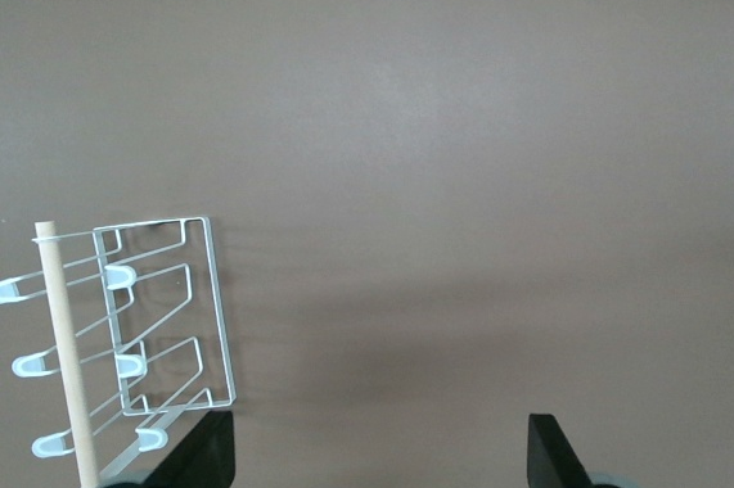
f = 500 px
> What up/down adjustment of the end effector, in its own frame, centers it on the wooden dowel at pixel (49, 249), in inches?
up 1.0
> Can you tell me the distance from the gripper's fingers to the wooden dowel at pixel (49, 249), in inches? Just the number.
15.2
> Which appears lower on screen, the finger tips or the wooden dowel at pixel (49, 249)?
the finger tips
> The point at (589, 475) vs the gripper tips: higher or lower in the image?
lower
